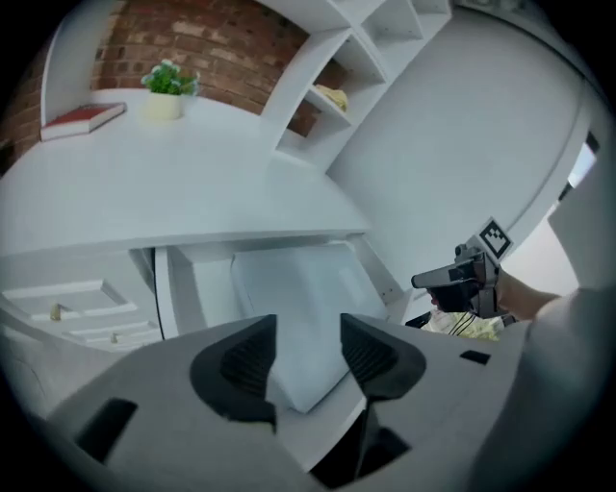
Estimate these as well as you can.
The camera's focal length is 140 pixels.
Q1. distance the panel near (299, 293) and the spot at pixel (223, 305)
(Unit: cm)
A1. 12.9 centimeters

